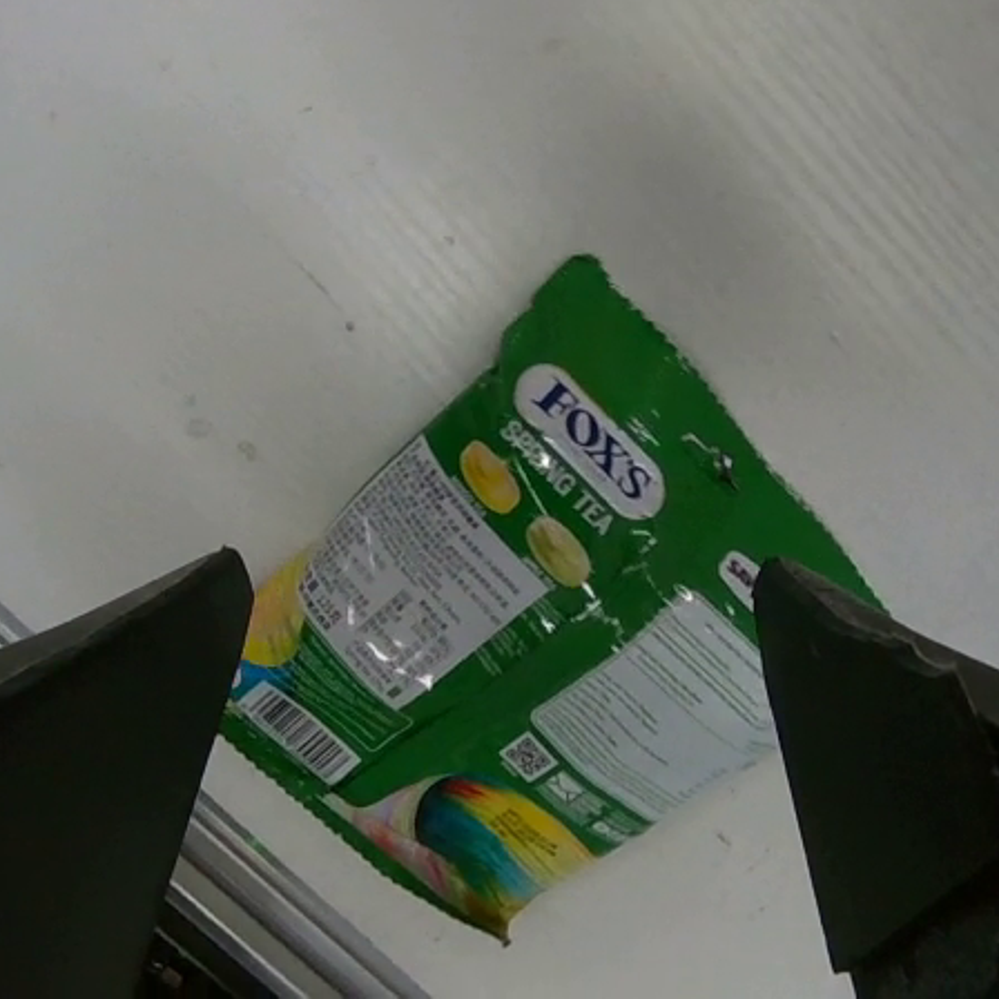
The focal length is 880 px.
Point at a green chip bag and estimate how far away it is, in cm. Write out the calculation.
Location: (502, 665)
Edges: (380, 470), (712, 781)
Size in the image = sqrt((712 - 380)**2 + (781 - 470)**2) = 455 px
True size ~ 11.8 cm
Depth = focal length * true size / size in the image = 880 * 11.8 / 455 = 22.8 cm
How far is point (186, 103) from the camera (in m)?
0.21
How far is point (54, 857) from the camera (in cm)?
9.0
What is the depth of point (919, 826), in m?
0.09
